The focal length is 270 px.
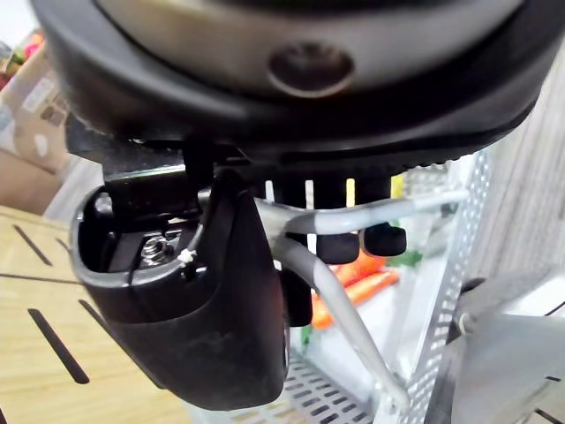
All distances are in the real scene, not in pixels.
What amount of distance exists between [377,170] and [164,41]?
0.067 metres

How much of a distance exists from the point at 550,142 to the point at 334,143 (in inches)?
27.98

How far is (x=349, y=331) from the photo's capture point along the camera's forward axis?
11.5 cm

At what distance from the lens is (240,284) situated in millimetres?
60

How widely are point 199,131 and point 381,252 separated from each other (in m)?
0.104

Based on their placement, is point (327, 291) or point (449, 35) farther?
point (327, 291)

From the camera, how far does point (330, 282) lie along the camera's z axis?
0.103m

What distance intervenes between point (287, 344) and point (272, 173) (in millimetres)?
70

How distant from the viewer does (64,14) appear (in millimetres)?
39

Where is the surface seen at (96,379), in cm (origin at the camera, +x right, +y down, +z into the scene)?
(-16.2, 13.9, 22.6)

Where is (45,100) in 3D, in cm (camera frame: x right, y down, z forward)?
(-81.3, -39.1, 88.4)

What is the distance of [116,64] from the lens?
1.75 inches

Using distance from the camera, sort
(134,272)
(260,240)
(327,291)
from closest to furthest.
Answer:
(134,272)
(260,240)
(327,291)

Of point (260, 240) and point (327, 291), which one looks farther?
point (327, 291)

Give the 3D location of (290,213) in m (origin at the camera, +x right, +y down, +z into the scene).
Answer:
(0.001, -0.001, 0.095)

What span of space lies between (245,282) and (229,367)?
0.024 meters

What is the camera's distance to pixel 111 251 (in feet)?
0.191

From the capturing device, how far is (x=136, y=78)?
46 millimetres

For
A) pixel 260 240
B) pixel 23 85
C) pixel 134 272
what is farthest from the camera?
pixel 23 85

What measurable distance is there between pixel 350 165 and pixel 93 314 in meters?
0.356

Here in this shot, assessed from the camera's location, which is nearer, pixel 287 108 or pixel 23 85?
pixel 287 108

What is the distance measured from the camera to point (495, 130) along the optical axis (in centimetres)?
7.2

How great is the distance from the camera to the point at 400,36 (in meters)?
0.048
